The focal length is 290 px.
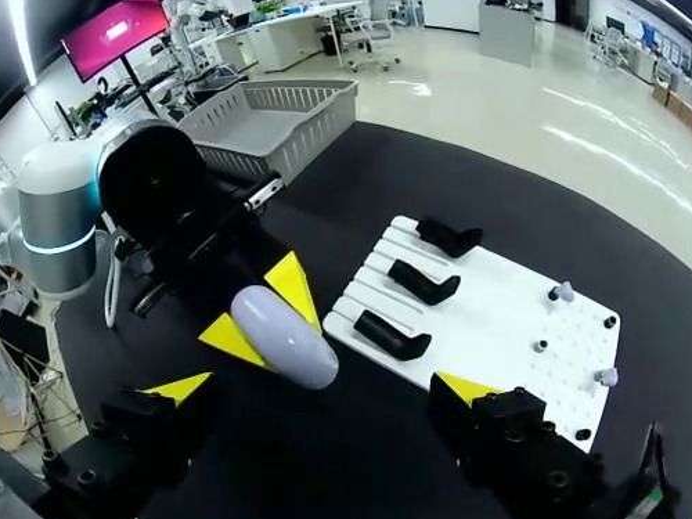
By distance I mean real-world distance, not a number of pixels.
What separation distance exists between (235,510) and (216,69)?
10.369ft

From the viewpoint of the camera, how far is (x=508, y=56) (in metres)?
2.580

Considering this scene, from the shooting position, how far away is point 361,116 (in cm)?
203.4

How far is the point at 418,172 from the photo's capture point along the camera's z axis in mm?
386

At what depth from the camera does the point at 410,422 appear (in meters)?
0.214

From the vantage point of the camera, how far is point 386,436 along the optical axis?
211 millimetres

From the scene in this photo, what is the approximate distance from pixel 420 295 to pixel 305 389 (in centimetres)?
13.6

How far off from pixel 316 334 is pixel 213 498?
0.237 metres

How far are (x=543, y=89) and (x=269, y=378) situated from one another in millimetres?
3418

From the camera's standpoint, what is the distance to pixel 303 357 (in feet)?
0.367

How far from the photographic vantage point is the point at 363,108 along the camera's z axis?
2.115 metres

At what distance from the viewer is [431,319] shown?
25.9 centimetres

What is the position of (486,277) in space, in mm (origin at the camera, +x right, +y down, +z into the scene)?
(142, 17, 272)

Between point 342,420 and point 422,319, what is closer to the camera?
point 342,420

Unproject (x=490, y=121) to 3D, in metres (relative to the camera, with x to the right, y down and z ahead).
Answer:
(1.071, -1.034, 1.804)

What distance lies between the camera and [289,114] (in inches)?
22.35

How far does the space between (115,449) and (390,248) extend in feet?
0.960

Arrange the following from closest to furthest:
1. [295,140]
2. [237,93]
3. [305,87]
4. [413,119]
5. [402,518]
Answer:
[402,518], [295,140], [305,87], [237,93], [413,119]

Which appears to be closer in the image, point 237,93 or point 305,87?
point 305,87

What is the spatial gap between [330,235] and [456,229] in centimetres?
14.7

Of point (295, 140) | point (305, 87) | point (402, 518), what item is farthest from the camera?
point (305, 87)

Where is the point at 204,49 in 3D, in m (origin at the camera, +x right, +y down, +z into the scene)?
(-2.080, -3.244, 3.194)
